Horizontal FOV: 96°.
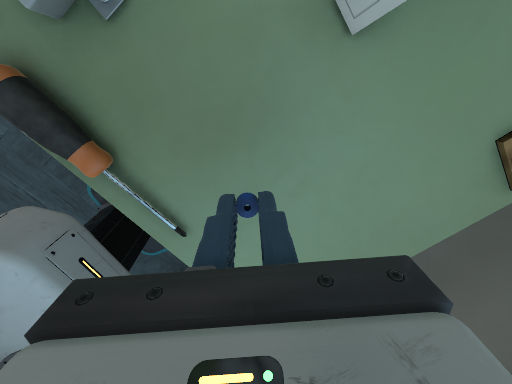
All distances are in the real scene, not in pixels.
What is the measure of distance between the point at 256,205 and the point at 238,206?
0.012 metres

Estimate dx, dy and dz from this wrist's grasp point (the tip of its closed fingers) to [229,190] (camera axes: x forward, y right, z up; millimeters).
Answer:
(78, -22, 11)

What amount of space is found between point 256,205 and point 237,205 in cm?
1.3

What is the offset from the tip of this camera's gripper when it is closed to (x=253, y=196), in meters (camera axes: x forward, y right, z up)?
(-0.004, 0.004, 0.006)

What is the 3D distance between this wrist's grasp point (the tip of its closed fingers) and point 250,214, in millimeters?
7

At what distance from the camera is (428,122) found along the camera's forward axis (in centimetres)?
22.1

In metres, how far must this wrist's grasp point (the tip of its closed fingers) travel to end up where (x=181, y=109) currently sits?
0.111

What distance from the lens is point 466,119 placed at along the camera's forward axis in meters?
0.222

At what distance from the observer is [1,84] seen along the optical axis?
6.51 inches

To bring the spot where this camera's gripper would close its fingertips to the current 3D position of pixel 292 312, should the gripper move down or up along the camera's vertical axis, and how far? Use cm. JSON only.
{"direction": "down", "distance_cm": 2.2}

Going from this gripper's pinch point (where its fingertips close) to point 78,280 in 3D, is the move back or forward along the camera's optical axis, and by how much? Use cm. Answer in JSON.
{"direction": "back", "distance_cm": 8.9}

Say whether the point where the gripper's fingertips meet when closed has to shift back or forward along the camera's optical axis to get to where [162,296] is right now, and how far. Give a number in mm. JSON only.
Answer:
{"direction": "back", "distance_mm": 97}

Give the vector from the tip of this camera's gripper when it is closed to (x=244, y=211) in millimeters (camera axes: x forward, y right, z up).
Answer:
(-4, -2, -4)

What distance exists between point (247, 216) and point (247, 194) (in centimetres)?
1.6

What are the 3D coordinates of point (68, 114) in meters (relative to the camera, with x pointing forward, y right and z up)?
(0.198, -0.161, 0.066)

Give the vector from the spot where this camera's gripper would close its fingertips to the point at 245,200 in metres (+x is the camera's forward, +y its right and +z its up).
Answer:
(-0.007, -0.001, 0.003)

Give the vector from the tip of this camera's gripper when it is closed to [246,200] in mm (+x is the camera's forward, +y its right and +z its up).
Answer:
(-7, 0, 3)

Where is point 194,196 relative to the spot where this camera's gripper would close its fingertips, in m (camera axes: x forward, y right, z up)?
(0.079, -0.058, 0.005)

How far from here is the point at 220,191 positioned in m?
0.242

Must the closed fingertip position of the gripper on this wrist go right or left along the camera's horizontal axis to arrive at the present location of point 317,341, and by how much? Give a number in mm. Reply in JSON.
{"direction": "right", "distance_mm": 20}
